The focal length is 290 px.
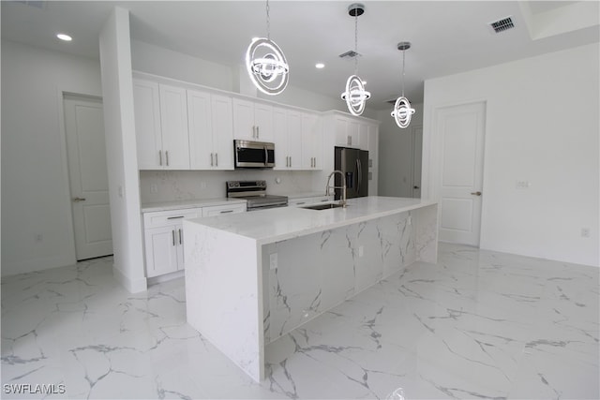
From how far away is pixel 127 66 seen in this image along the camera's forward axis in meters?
2.89

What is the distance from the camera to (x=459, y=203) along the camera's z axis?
16.4 feet

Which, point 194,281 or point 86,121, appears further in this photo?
point 86,121

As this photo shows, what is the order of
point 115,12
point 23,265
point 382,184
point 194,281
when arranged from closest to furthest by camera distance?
point 194,281
point 115,12
point 23,265
point 382,184

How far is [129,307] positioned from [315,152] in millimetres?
3924

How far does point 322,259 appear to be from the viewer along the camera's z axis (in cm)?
261

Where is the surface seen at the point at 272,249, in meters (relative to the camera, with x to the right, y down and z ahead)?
(-0.20, 0.36, 2.15)

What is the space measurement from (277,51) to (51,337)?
275 cm

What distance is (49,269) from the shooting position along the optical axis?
12.6 ft

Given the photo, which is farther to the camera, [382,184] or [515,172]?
[382,184]

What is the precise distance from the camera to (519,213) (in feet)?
14.2

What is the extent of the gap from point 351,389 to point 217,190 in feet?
11.2

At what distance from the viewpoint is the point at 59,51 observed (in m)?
3.80

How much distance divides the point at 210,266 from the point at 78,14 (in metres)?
2.88

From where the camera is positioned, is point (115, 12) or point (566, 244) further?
point (566, 244)

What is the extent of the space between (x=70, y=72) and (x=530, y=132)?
6.39 meters

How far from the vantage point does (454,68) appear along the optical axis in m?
4.53

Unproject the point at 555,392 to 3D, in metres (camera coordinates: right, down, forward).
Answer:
(1.45, 1.09, 1.67)

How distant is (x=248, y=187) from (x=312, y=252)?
2483 millimetres

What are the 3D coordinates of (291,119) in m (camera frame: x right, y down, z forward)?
(-0.15, -1.39, 5.05)

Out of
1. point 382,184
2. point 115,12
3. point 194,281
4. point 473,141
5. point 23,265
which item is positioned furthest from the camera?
point 382,184

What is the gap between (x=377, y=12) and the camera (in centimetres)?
290

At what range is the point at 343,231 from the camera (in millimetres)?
2797
